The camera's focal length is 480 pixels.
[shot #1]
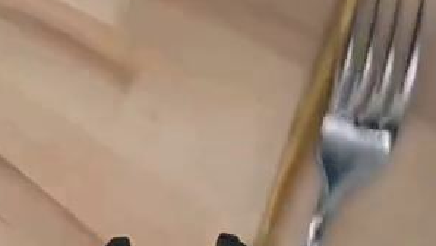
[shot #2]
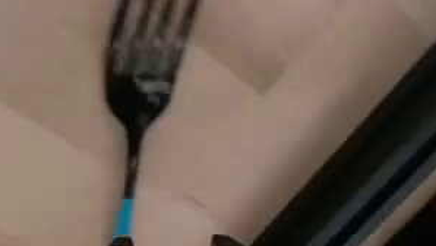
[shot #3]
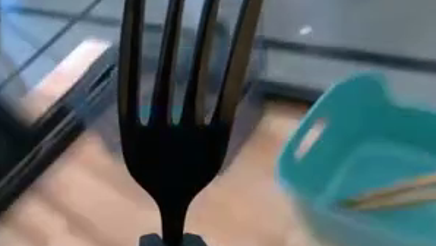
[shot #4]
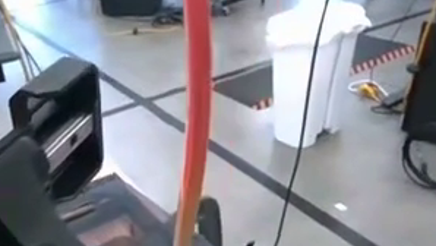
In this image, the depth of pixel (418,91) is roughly 225.8 centimetres.
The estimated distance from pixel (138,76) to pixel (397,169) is 180.1 centimetres.
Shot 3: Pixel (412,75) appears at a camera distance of 172.9 centimetres.
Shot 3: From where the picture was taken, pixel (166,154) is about 9.5 centimetres away.
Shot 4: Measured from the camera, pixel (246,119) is 270.4 centimetres away.
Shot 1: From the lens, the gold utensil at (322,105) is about 18.3 centimetres away.
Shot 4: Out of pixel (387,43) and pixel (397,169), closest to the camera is pixel (397,169).
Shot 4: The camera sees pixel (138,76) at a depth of 331.6 centimetres.
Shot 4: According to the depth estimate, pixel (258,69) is 331.8 centimetres from the camera.
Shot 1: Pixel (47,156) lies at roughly 24.1 centimetres from the camera.
